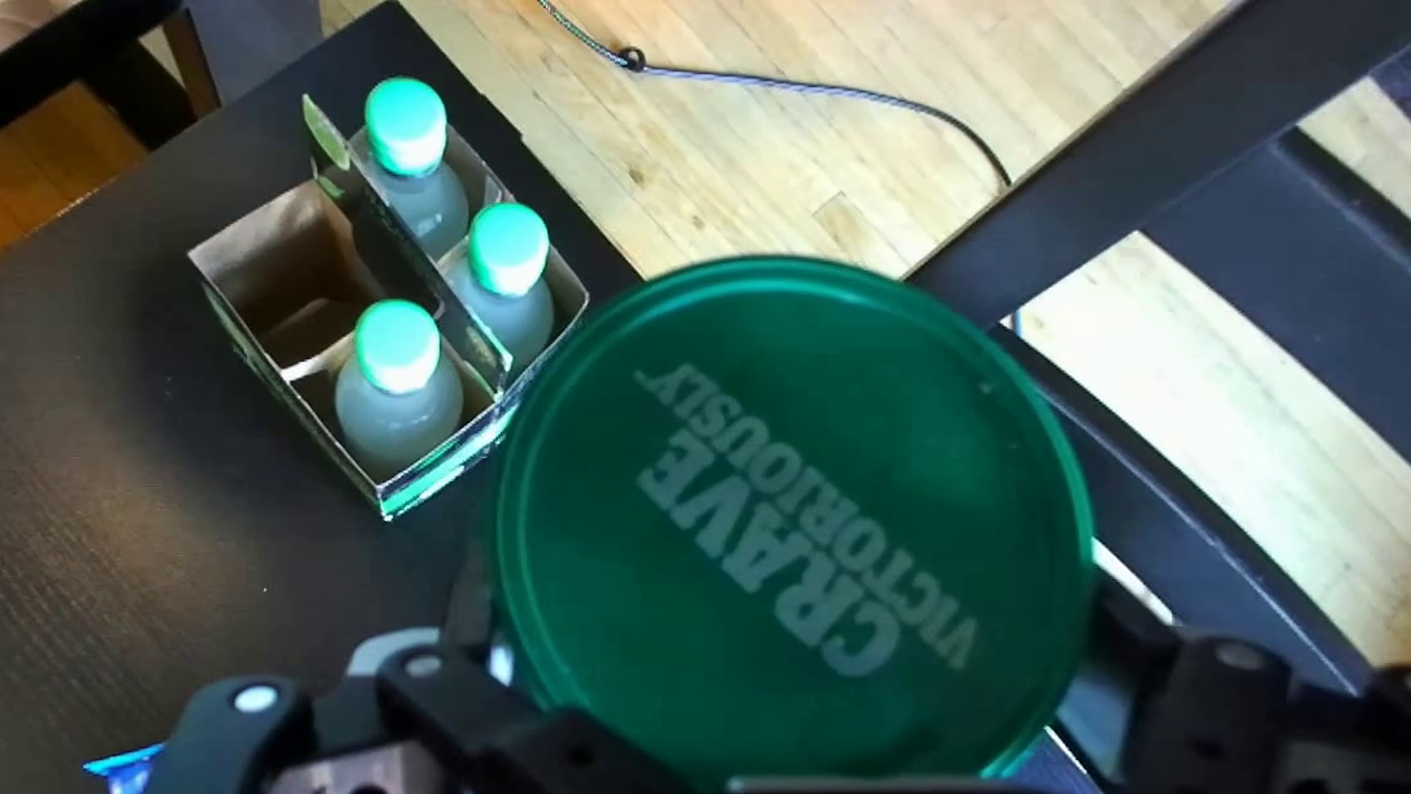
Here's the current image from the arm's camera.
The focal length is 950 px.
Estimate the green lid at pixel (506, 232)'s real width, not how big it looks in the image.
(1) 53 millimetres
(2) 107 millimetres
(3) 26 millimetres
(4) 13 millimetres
3
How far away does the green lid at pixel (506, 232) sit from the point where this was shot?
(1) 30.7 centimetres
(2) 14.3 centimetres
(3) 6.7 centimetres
1
